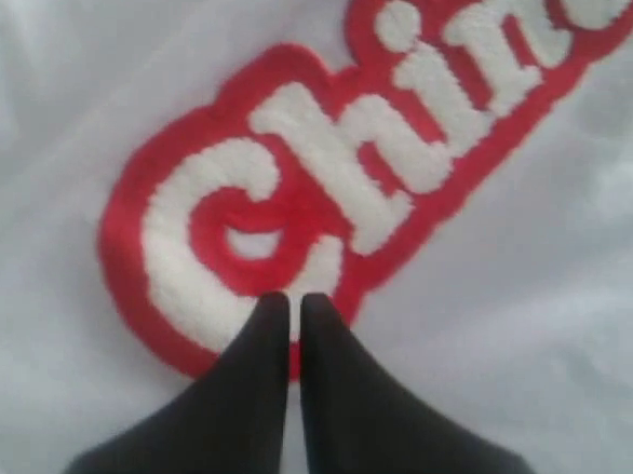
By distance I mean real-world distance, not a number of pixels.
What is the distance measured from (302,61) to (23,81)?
0.281 feet

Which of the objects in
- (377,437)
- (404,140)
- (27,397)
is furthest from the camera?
(404,140)

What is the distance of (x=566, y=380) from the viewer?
0.219m

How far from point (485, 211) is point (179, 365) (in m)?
0.120

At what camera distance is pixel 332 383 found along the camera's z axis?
0.080m

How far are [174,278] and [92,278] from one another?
0.076 feet

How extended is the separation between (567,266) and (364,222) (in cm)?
8.6

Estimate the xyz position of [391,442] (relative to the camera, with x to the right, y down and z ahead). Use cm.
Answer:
(0.9, 2.4, 6.3)

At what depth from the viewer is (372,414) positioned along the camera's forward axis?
2.81 inches

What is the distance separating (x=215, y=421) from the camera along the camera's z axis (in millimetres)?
67

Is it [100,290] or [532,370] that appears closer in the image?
[100,290]

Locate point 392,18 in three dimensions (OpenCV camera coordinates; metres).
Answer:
(0.026, -0.075, 0.183)

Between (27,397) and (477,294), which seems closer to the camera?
(27,397)

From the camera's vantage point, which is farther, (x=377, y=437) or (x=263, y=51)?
(x=263, y=51)

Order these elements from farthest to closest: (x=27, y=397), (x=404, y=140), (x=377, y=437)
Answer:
(x=404, y=140)
(x=27, y=397)
(x=377, y=437)

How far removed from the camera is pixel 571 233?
20.7 cm

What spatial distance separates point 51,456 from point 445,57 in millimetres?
178

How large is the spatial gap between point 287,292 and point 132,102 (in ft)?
0.252

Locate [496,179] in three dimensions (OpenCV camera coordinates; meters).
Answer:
(0.067, -0.021, 0.200)

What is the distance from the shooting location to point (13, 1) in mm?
150

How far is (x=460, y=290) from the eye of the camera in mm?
196

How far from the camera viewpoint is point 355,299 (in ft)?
0.598

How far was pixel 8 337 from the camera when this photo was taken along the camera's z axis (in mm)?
147
